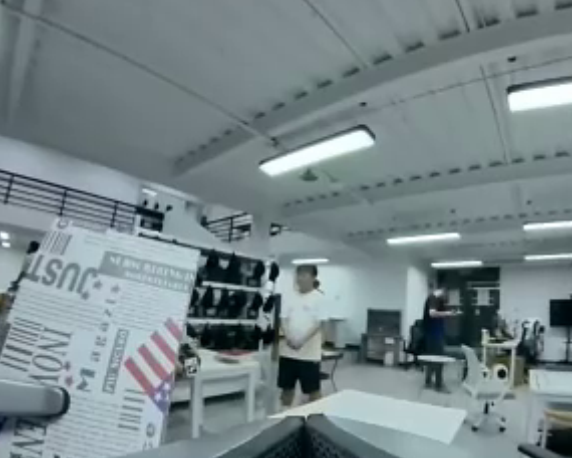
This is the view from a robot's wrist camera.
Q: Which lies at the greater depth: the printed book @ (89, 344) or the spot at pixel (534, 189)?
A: Looks like the spot at pixel (534, 189).
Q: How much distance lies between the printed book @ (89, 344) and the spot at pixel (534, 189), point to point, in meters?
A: It comes to 4.860 meters.
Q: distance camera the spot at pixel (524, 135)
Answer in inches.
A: Close to 96.8 inches.
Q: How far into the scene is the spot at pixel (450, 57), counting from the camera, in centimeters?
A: The spot at pixel (450, 57) sits about 165.1 centimeters away.
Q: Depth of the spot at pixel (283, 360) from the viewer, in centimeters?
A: Estimated at 286.1 centimeters.
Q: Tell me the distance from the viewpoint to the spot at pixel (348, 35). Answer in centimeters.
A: It's 185.1 centimeters away.
